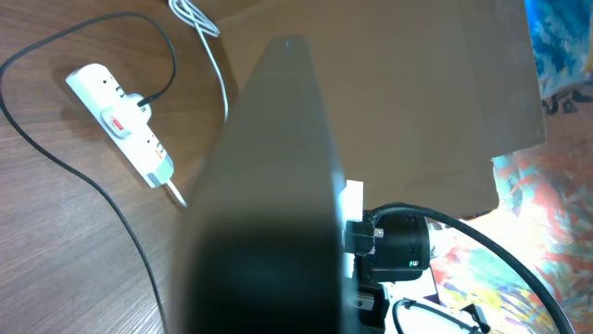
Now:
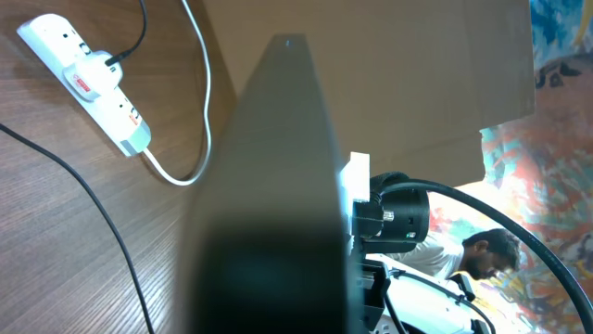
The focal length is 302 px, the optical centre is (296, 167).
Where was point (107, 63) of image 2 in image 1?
[138, 104]
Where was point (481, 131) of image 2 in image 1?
[492, 159]
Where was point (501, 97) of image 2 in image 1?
[510, 127]
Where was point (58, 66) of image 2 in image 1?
[97, 108]
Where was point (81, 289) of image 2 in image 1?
[107, 315]
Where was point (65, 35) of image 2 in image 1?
[104, 81]
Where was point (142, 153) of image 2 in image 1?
[165, 184]
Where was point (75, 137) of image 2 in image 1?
[108, 171]
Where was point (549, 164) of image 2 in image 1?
[570, 191]
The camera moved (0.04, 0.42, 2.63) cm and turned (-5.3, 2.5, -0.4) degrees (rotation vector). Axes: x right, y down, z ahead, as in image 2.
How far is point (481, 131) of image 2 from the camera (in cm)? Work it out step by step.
Same point in image 1: (492, 159)
Lens distortion: small
Without the rotation = (492, 159) rotated by (5.3, -2.5, 0.4) degrees = (475, 133)
Parallax in x = 475 − 481 = -6 px, too small to triangulate
Estimated depth ≈ 81.7 cm
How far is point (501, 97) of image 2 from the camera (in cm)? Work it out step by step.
Same point in image 1: (510, 127)
Lens distortion: small
Without the rotation = (510, 127) rotated by (5.3, -2.5, 0.4) degrees = (494, 101)
Parallax in x = 494 − 501 = -7 px, too small to triangulate
Estimated depth ≈ 78.2 cm
